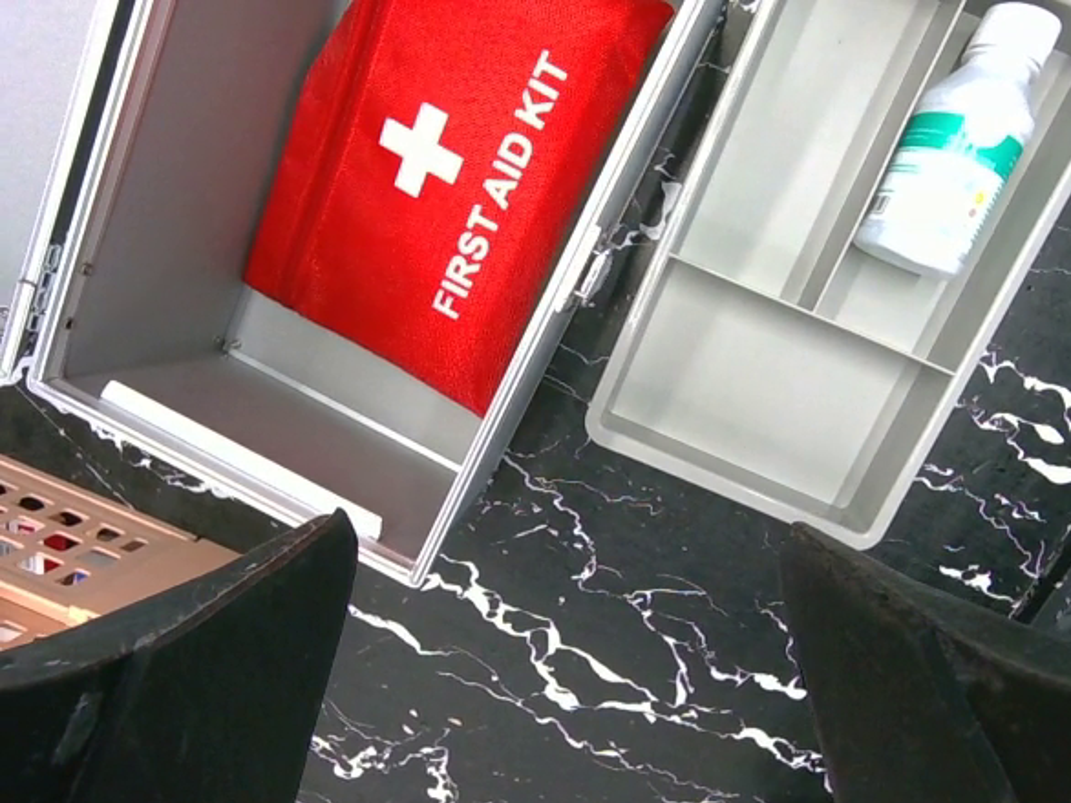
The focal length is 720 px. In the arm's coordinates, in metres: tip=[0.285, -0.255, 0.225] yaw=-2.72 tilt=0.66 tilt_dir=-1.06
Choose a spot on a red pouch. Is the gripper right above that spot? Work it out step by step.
Red pouch: pixel (457, 119)
Going straight down, the gripper lands at: (596, 404)
Error right in the picture ~ -0.057 m
Error up in the picture ~ 0.118 m
Picture right, in the arm's axes = (cos(yaw), sin(yaw)) = (cos(-2.72), sin(-2.72)) = (-0.912, -0.409)
Picture up, in the arm's axes = (-sin(yaw), cos(yaw)) = (0.409, -0.912)
Move = error right * picture right + error up * picture up = -0.057 * (-0.912, -0.409) + 0.118 * (0.409, -0.912) = (0.100, -0.084) m
Goal = tip + move = (0.285, -0.255) + (0.100, -0.084) = (0.385, -0.339) m
Distance to move = sqrt(0.100**2 + (-0.084)**2) = 0.131 m
Lined up (within 0.02 m)? 0.131 >= 0.02, so no
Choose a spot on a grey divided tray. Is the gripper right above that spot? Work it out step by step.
Grey divided tray: pixel (786, 374)
Going straight down, the gripper lands at: (596, 404)
Error right in the picture ~ 0.089 m
Error up in the picture ~ 0.011 m
Picture right, in the arm's axes = (cos(yaw), sin(yaw)) = (cos(-2.72), sin(-2.72)) = (-0.912, -0.409)
Picture up, in the arm's axes = (-sin(yaw), cos(yaw)) = (0.409, -0.912)
Move = error right * picture right + error up * picture up = 0.089 * (-0.912, -0.409) + 0.011 * (0.409, -0.912) = (-0.077, -0.046) m
Goal = tip + move = (0.285, -0.255) + (-0.077, -0.046) = (0.208, -0.301) m
Distance to move = sqrt((-0.077)**2 + (-0.046)**2) = 0.090 m
Lined up (within 0.02 m)? 0.090 >= 0.02, so no
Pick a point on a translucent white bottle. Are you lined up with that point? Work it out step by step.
Translucent white bottle: pixel (969, 132)
Going straight down, the gripper lands at: (596, 404)
Error right in the picture ~ 0.141 m
Error up in the picture ~ 0.110 m
Picture right, in the arm's axes = (cos(yaw), sin(yaw)) = (cos(-2.72), sin(-2.72)) = (-0.912, -0.409)
Picture up, in the arm's axes = (-sin(yaw), cos(yaw)) = (0.409, -0.912)
Move = error right * picture right + error up * picture up = 0.141 * (-0.912, -0.409) + 0.110 * (0.409, -0.912) = (-0.084, -0.158) m
Goal = tip + move = (0.285, -0.255) + (-0.084, -0.158) = (0.201, -0.413) m
Distance to move = sqrt((-0.084)**2 + (-0.158)**2) = 0.179 m
Lined up (within 0.02 m)? 0.179 >= 0.02, so no
